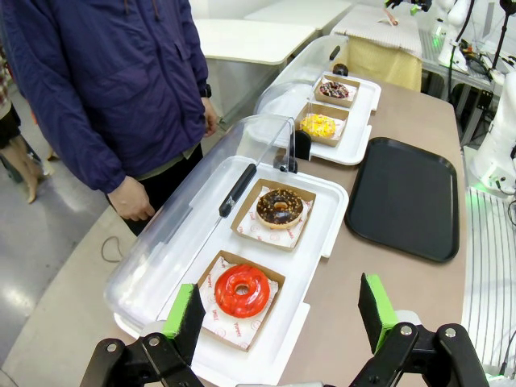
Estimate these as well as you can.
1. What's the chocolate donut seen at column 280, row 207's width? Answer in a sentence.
The physical width of the chocolate donut seen at column 280, row 207 comes out to 0.091 m.
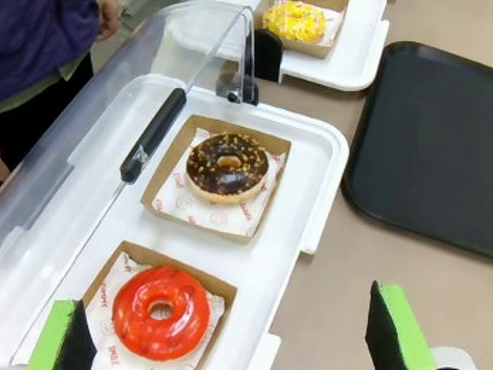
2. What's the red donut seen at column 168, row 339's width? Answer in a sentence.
The physical width of the red donut seen at column 168, row 339 comes out to 0.088 m.
